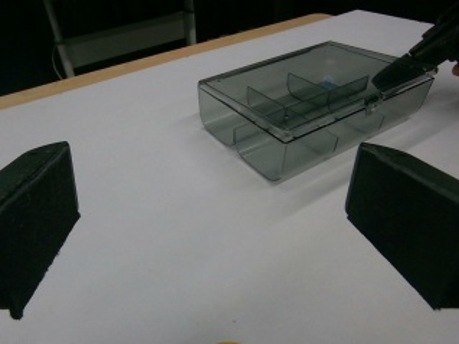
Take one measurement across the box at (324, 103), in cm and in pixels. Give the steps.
Real size ≈ 20.6 cm
Edge pixels: (216, 137), (433, 71)
Size in the image = sqrt((433 - 216)^2 + (137 - 71)^2) = 227 px
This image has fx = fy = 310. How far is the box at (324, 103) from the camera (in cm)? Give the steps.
Distance = focal length * real size / size in the image = 310 * 20.6 / 227 = 28.1 cm
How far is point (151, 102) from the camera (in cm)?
38.7
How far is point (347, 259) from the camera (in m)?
0.198
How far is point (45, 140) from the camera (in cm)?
33.9
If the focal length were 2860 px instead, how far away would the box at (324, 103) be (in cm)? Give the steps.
Distance = focal length * real size / size in the image = 2860 * 20.6 / 227 = 259.5 cm
